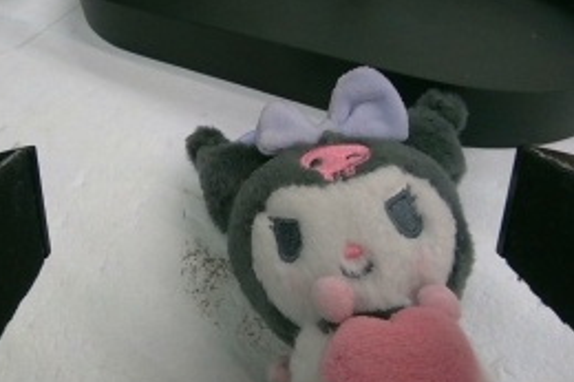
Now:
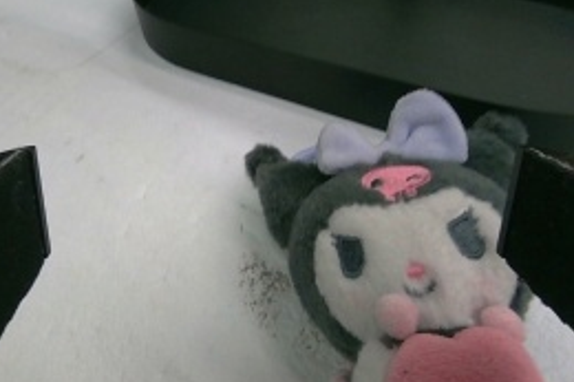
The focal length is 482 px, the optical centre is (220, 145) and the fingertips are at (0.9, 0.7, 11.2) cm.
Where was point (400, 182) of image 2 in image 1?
[339, 161]
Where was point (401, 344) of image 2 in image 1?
[336, 328]
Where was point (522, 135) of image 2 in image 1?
[462, 113]
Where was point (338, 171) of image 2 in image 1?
[278, 151]
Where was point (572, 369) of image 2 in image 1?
[509, 343]
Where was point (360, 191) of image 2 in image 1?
[299, 171]
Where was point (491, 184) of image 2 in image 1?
[430, 161]
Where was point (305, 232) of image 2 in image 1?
[243, 216]
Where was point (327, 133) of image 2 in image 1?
[268, 113]
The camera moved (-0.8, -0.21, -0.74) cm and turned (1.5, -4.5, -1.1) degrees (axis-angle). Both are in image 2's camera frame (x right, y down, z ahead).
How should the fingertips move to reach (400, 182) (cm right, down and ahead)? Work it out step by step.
Same point in image 1: (339, 161)
Lens distortion: small
Corrected for the turn = (339, 161) rotated by (-1.5, 4.5, 1.1) degrees = (380, 177)
Disparity in x = 380 - 400 = -20 px
Pixels from centre = 380 - 220 = 160 px
Depth = (focal length * move right - pixels from centre * move ahead) / disparity = (482 * (-0.8) - 160 * (-0.74)) / (-20) = (-385.6 - (-118.4)) / (-20) = -267.2 / (-20) = 13.4 cm
Right of the camera = (x - centre x) * depth / focal length = (400 - 220) * 13.4 / 482 = 5.0 cm
Down from the camera = (y - centre y) * depth / focal length = (182 - 145) * 13.4 / 482 = 1.0 cm
From the fingertips = (right, down, depth) - fingertips = (5.0, 1.0, 13.4) - (0.9, 0.7, 11.2) = (4.1, 0.3, 2.2) cm
Is that point where the fingertips would close? no
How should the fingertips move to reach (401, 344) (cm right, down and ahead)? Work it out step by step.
Same point in image 1: (336, 328)
Lens distortion: small
Corrected for the turn = (336, 328) rotated by (-1.5, 4.5, 1.1) degrees = (375, 350)
Disparity in x = 375 - 401 = -26 px
Pixels from centre = 375 - 220 = 155 px
Depth = (focal length * move right - pixels from centre * move ahead) / disparity = (482 * (-0.8) - 155 * (-0.74)) / (-26) = (-385.6 - (-114.7)) / (-26) = -270.9 / (-26) = 10.4 cm
Right of the camera = (x - centre x) * depth / focal length = (401 - 220) * 10.4 / 482 = 3.9 cm
Down from the camera = (y - centre y) * depth / focal length = (344 - 145) * 10.4 / 482 = 4.3 cm
From the fingertips = (right, down, depth) - fingertips = (3.9, 4.3, 10.4) - (0.9, 0.7, 11.2) = (3.0, 3.6, -0.8) cm
Is that point where the fingertips would close? no
